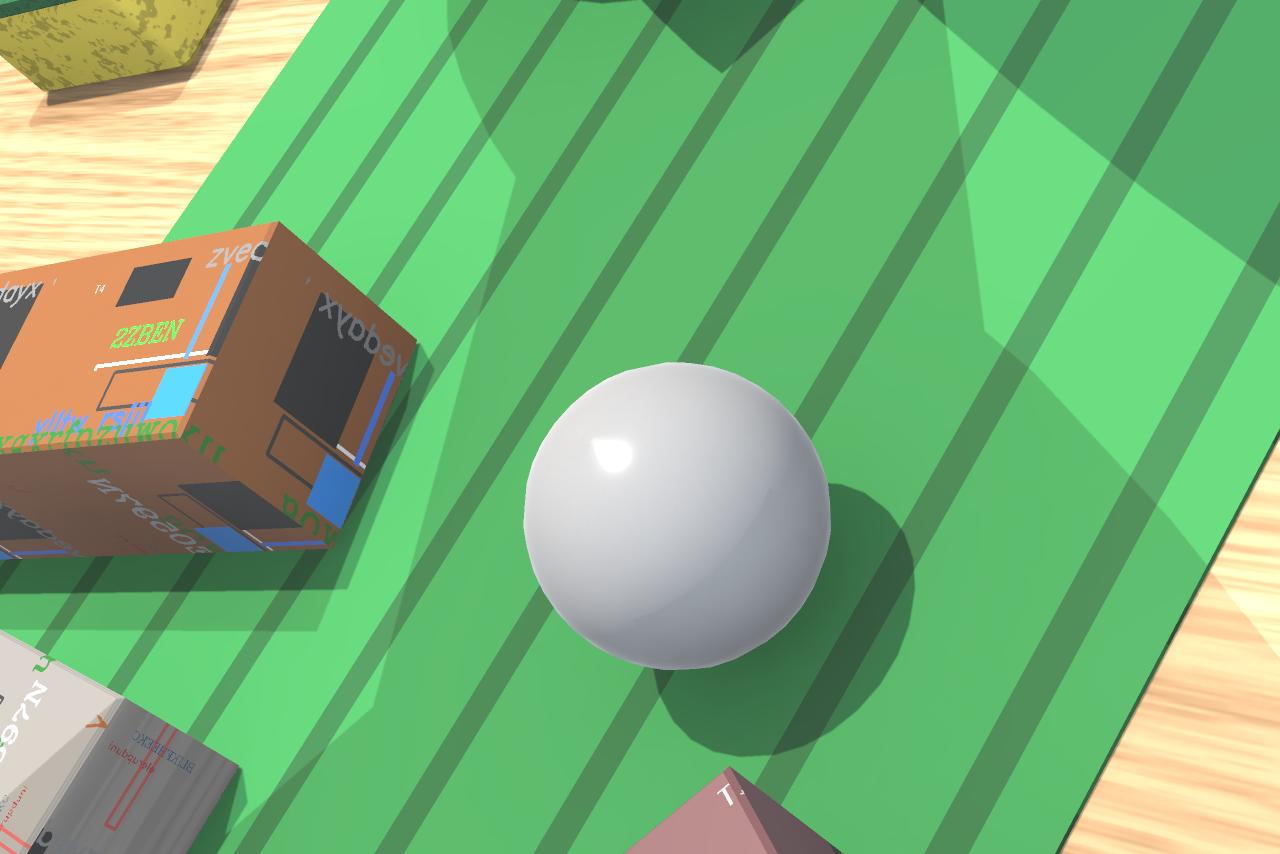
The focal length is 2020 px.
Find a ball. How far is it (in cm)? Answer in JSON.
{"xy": [677, 516], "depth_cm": 26.0}
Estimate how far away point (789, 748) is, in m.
0.276
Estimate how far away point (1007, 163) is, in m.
0.313
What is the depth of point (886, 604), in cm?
28.0
